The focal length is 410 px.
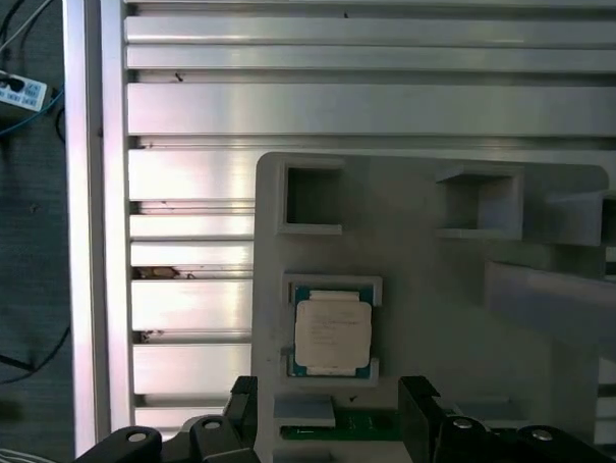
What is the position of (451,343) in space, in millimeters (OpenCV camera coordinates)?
(88, 69, 248)

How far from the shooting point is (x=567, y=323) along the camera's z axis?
17.5 cm

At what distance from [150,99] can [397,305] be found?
19.5cm

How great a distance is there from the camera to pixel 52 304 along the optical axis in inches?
41.45

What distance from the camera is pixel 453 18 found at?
0.820ft

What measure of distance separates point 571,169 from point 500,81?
70 mm

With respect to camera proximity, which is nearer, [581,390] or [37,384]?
[581,390]

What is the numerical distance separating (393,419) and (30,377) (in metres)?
1.180

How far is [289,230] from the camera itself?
0.666 feet

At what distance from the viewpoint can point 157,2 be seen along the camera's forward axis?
0.242 metres

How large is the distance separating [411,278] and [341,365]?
6.7 cm

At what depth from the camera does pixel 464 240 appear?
0.807ft

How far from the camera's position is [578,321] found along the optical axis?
16.7cm

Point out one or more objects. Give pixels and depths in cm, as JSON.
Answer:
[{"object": "cpu", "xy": [333, 332], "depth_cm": 22.9}, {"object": "grey holder", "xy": [438, 322], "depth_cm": 24.7}]

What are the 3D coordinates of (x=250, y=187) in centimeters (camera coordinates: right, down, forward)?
(-3.5, -2.7, 24.6)

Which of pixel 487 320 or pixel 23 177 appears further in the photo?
pixel 23 177

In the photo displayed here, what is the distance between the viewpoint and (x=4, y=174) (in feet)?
3.391
